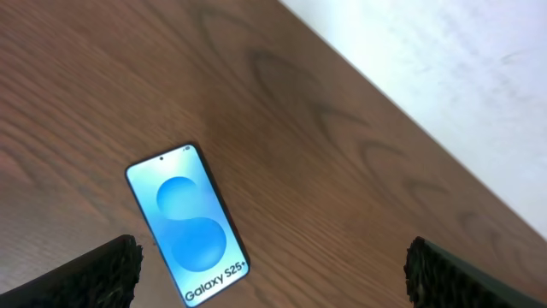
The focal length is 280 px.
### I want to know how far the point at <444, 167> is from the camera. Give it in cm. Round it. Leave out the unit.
49

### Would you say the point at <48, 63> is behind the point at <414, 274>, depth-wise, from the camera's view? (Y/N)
Y.

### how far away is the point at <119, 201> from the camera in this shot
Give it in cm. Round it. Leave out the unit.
27

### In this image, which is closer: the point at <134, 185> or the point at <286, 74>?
point at <134, 185>

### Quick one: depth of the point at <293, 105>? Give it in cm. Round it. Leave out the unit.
37

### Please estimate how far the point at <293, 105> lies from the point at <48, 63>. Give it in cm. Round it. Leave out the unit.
27

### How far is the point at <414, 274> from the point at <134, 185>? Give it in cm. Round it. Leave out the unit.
26

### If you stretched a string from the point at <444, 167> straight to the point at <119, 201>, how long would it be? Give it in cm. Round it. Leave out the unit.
50

